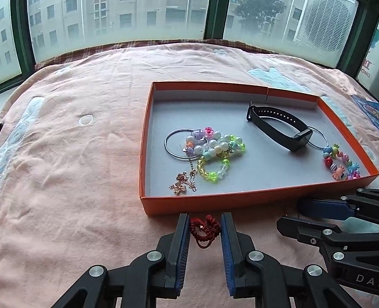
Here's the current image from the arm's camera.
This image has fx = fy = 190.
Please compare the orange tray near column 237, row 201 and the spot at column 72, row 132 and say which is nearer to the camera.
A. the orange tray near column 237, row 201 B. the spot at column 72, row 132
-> A.
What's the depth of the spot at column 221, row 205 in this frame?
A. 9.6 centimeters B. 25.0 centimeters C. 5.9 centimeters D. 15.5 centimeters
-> D.
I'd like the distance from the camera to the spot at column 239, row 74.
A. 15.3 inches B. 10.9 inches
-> A.
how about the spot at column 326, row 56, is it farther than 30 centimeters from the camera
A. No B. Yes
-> B.
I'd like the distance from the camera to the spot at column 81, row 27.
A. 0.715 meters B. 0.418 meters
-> B.
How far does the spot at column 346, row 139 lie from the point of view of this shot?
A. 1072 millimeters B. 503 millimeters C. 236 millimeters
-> C.
